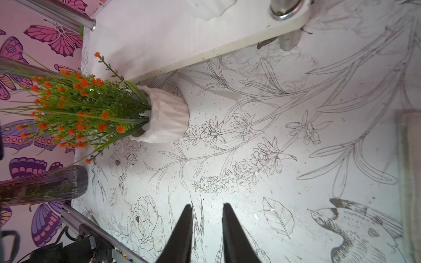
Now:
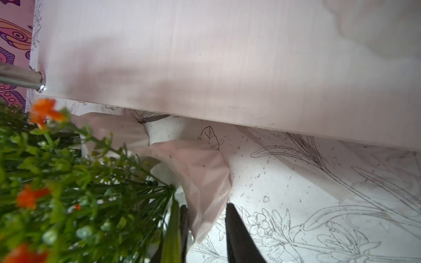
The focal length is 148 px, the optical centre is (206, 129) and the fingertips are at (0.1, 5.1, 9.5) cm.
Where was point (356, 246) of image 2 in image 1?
[246, 120]
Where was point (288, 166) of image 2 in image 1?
[213, 92]
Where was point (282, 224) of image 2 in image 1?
[214, 125]
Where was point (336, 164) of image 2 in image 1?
[233, 82]
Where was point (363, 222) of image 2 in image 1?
[247, 107]
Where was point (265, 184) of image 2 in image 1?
[204, 107]
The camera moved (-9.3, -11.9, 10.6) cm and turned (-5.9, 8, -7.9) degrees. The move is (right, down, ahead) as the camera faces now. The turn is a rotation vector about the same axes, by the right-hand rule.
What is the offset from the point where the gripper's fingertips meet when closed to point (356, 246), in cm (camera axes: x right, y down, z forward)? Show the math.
In image 1: (246, 120)
Lens distortion: small
With the camera's turn undone = (246, 120) rotated by (5.9, -8, 7.9) degrees = (227, 109)
Shift in y = 109 - 246 = -137 px
Pixels from centre = 109 - 129 = -20 px
Depth = (focal length * move down - pixels from centre * move ahead) / shift = (148 * (-11.9) - (-20) * 10.6) / (-137) = (-1761.2 - (-212)) / (-137) = -1549.2 / (-137) = 11.3 cm
Right of the camera ~ 11.5 cm
Down from the camera ~ 8.3 cm
From the fingertips = (right, down, depth) - fingertips = (11.5, 8.3, 11.3) - (0.1, 5.1, 9.5) = (11.4, 3.2, 1.8) cm
Between the fingers? no
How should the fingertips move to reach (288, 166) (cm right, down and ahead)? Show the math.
In image 1: (213, 92)
Lens distortion: small, but non-square pixels can throw off triangulation
Estimated depth ~ 14.4 cm
Right of the camera ~ 8.0 cm
Down from the camera ~ 3.4 cm
From the fingertips = (right, down, depth) - fingertips = (8.0, 3.4, 14.4) - (0.1, 5.1, 9.5) = (7.9, -1.7, 4.9) cm
Between the fingers? no
